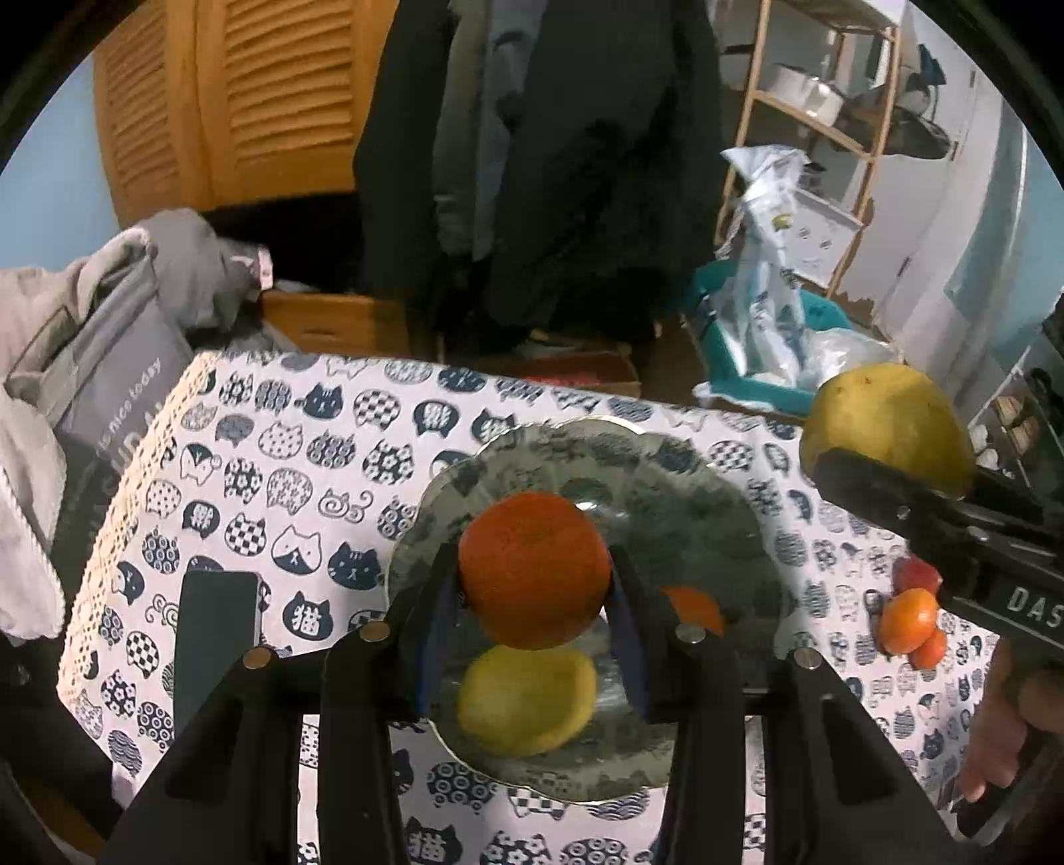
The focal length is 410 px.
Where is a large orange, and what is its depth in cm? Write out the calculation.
Pixel: (533, 559)
Opposite edges: (471, 607), (598, 533)
Span in pixels = √((598 - 471)² + (607 - 533)²) = 147 px
True span ≈ 3.8 cm
Depth = focal length × true span / span in pixels = 410 × 3.8 / 147 = 10.6 cm
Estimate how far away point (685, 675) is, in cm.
6.4
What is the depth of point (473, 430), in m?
0.32
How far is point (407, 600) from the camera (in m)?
0.09
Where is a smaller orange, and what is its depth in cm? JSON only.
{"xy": [696, 608], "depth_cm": 21.2}
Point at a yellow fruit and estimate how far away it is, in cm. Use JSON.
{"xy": [523, 700], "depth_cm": 17.0}
